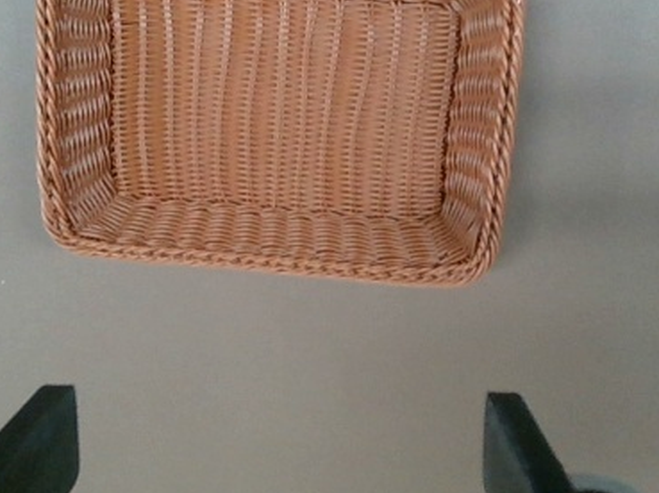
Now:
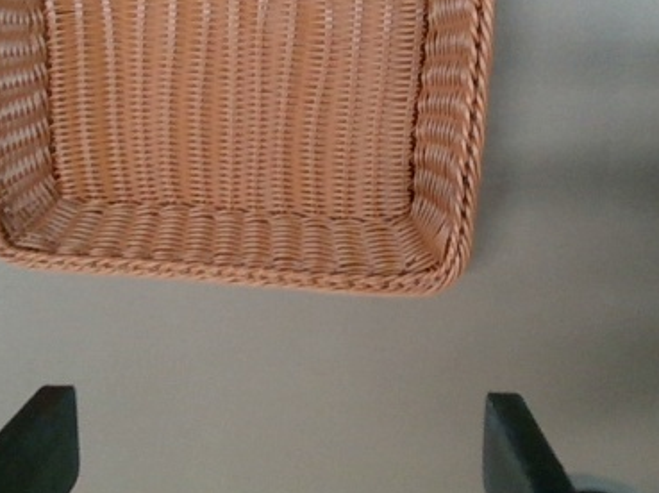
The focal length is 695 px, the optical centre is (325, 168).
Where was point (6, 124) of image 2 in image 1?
[74, 123]
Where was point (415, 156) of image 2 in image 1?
[446, 160]
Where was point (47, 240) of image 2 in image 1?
[106, 231]
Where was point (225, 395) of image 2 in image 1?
[263, 385]
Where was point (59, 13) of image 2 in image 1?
[125, 24]
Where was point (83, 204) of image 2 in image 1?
[137, 200]
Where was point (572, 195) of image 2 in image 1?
[589, 199]
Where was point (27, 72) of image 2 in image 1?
[94, 77]
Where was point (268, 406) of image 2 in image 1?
[303, 396]
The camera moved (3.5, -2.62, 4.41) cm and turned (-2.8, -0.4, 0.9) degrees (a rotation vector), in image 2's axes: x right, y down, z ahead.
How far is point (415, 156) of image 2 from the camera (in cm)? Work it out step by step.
Same point in image 1: (446, 160)
Lens distortion: small
Corrected for the turn = (446, 160) rotated by (2.8, 0.4, -0.9) degrees = (451, 124)
Shift in x = 451 - 415 = 36 px
Pixels from centre = 451 - 325 = 126 px
Depth = (focal length * move right - pixels from centre * move ahead) / shift = (695 * 3.5 - 126 * 4.41) / 36 = (2432.5 - 555.66) / 36 = 1876.84 / 36 = 52.1 cm
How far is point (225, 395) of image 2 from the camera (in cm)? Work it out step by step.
Same point in image 1: (263, 385)
Lens distortion: small
Corrected for the turn = (263, 385) rotated by (2.8, 0.4, -0.9) degrees = (272, 349)
Shift in x = 272 - 225 = 47 px
Pixels from centre = 272 - 325 = -53 px
Depth = (focal length * move right - pixels from centre * move ahead) / shift = (695 * 3.5 - (-53) * 4.41) / 47 = (2432.5 - (-233.73)) / 47 = 2666.23 / 47 = 56.7 cm
